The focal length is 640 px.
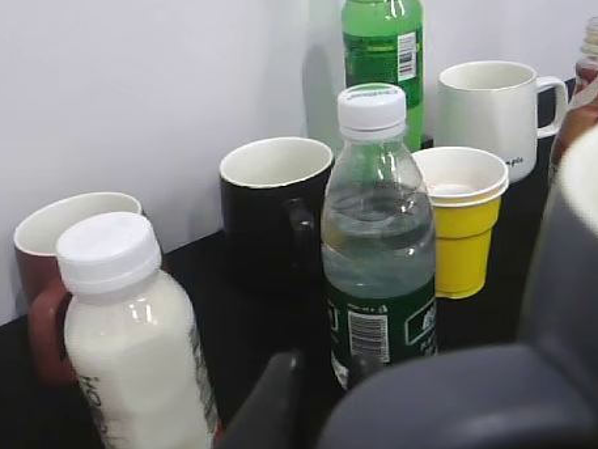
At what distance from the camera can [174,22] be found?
0.474 m

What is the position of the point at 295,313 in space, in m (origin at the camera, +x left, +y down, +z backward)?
(0.003, 0.059, -0.427)

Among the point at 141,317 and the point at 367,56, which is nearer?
the point at 141,317

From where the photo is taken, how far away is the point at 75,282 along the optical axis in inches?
10.23

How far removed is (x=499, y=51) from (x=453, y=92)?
0.162m

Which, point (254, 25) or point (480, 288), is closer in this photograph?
point (480, 288)

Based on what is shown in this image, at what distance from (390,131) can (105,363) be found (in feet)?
0.528

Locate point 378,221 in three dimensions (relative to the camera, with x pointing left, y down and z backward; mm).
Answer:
(-38, -1, -306)

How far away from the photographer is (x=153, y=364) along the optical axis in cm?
27.4

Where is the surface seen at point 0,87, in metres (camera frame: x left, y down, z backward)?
(0.191, -0.088, -0.421)

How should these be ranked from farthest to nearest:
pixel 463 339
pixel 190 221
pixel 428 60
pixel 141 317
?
1. pixel 428 60
2. pixel 190 221
3. pixel 463 339
4. pixel 141 317

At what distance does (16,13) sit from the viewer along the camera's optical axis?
0.412 meters

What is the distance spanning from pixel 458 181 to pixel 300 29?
19.2 centimetres

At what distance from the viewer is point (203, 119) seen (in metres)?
0.514

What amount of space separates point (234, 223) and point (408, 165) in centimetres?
16.3

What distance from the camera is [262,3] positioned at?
20.07 inches

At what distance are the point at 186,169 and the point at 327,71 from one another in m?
0.154

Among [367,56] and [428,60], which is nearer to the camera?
[367,56]

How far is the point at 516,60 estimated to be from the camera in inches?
27.82

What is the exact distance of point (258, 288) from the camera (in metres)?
0.450

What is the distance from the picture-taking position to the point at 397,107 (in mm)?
295

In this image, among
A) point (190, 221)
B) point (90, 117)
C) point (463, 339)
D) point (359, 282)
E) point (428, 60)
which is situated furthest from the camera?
point (428, 60)

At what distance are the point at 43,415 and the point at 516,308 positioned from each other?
29.4 cm
